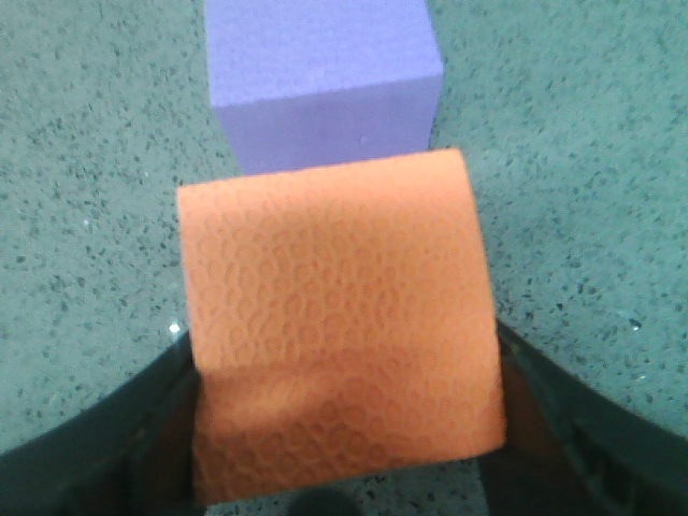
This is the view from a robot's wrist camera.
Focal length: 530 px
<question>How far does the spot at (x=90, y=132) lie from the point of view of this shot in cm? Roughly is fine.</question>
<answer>20</answer>
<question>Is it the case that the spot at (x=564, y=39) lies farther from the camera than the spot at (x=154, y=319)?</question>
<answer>Yes.</answer>
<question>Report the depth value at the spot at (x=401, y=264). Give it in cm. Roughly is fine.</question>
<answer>10</answer>
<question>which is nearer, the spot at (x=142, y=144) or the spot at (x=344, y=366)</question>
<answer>spot at (x=344, y=366)</answer>
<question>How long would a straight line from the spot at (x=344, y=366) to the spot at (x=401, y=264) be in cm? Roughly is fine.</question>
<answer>2</answer>
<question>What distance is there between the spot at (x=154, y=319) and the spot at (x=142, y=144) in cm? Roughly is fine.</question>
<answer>7</answer>
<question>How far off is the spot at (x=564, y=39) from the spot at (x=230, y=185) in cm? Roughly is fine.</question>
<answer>17</answer>
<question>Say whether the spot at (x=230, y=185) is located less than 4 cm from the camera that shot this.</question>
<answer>No.</answer>
